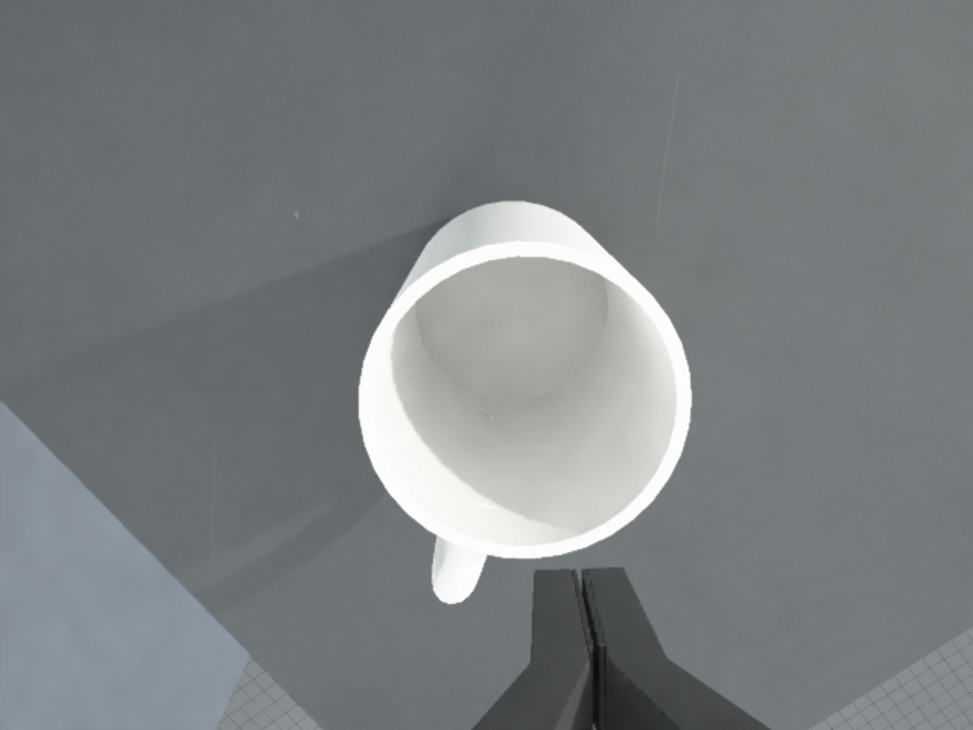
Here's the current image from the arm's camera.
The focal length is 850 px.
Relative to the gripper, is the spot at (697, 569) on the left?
no
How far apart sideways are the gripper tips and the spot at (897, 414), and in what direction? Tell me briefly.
For the spot at (897, 414): 13 centimeters right.
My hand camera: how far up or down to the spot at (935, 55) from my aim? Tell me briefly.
12 centimeters up.
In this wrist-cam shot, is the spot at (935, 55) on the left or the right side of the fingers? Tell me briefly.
For the spot at (935, 55), it's right.
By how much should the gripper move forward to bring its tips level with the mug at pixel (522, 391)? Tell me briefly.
About 15 centimeters, forward only.
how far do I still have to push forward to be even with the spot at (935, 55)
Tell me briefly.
About 15 centimeters.
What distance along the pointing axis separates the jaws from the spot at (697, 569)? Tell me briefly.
Around 16 centimeters to go.
